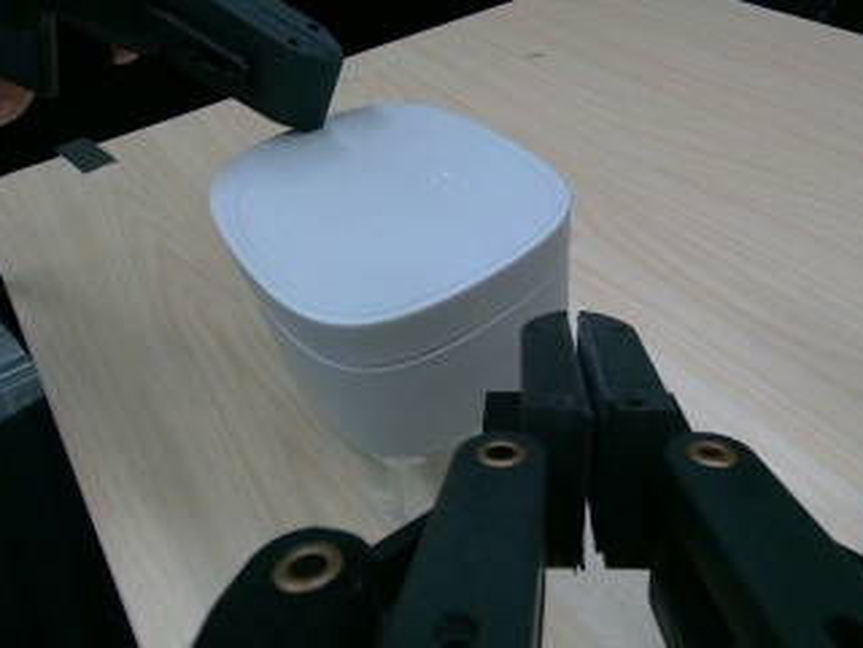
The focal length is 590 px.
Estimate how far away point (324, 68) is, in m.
0.161
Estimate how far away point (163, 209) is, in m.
0.341
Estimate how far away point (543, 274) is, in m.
0.135
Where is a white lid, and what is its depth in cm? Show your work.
Location: (389, 214)
Opposite edges: (259, 290), (530, 155)
Size in pixels = √((530 - 259)² + (290 - 155)²) = 303 px
Actual size ≈ 7.2 cm
Distance = focal length · actual size / size in pixels = 590 · 7.2 / 303 = 14.0 cm
